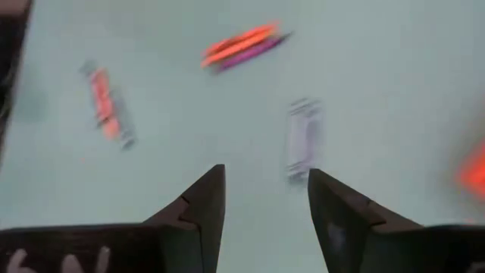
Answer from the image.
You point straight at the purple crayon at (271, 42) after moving 1.9 cm right and 6.0 cm up.
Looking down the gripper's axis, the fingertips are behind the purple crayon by 21.2 cm.
